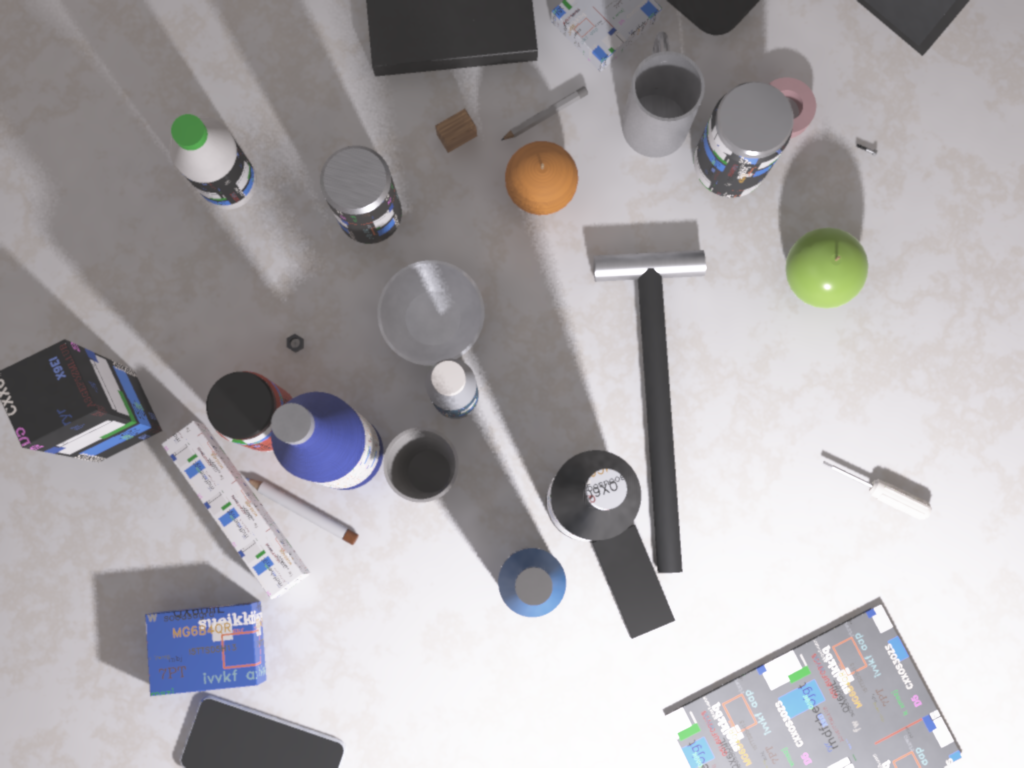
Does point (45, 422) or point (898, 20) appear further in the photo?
point (898, 20)

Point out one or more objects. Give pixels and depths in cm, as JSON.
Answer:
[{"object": "block", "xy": [456, 130], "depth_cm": 123.0}, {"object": "bottle", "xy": [326, 441], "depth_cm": 99.0}]

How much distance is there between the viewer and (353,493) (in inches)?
47.87

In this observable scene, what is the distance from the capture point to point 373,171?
3.715 ft

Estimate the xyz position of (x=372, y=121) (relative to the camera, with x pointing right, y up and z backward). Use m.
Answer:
(-0.144, 0.272, -1.265)

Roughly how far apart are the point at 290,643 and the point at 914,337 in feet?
2.275

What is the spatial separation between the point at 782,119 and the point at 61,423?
2.272ft

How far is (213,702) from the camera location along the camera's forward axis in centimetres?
118.2

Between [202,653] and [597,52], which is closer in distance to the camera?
[202,653]

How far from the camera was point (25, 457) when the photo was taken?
1.221 meters

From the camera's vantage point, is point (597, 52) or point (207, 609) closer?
point (207, 609)

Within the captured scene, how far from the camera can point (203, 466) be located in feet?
3.846

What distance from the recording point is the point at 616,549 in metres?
1.181

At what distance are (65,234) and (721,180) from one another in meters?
0.666

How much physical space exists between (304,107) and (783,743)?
0.796 metres

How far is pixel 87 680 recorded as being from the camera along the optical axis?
3.914ft

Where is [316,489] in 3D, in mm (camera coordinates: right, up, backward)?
(-195, -105, -1216)

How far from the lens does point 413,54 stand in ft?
4.086
